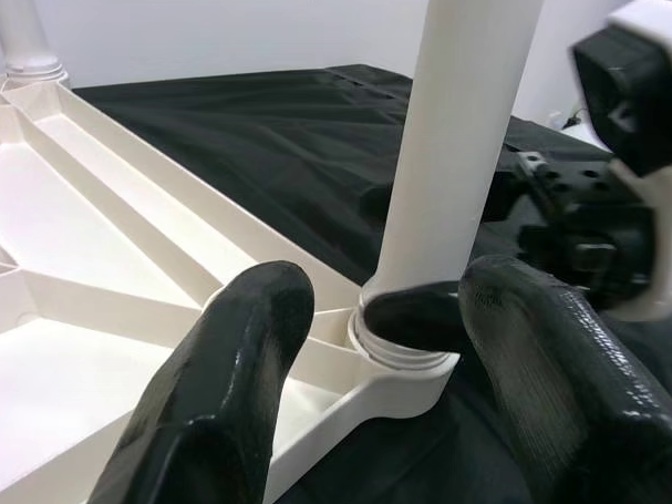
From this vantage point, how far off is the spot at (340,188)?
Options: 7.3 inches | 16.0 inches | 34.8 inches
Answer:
16.0 inches
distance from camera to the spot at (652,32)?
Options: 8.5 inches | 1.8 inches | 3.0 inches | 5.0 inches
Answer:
5.0 inches
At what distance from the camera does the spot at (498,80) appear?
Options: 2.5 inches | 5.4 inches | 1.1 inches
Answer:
5.4 inches
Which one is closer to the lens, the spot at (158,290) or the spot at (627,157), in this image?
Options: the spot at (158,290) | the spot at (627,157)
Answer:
the spot at (627,157)
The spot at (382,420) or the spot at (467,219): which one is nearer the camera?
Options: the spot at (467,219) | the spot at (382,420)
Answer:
the spot at (467,219)
